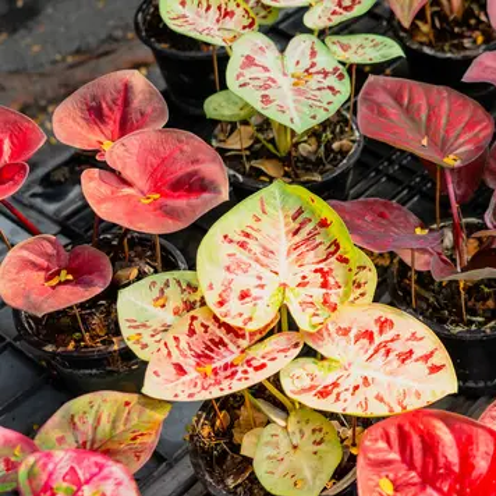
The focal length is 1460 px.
the pink leaf at x=158, y=181 grasp width ... 0.120 m
the heart-shaped leaf at x=371, y=364 grasp width ... 0.087 m
distance the pink leaf at x=158, y=181 to the heart-shaped leaf at x=371, y=364 ... 0.258 m
